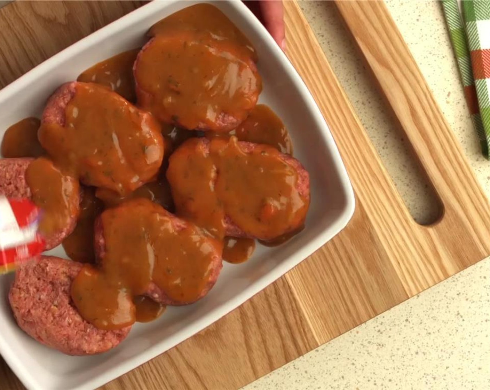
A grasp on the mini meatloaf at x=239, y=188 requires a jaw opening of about 0.07 m.
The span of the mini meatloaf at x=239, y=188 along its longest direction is 0.11 m.
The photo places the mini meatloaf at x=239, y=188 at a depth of 0.61 m.
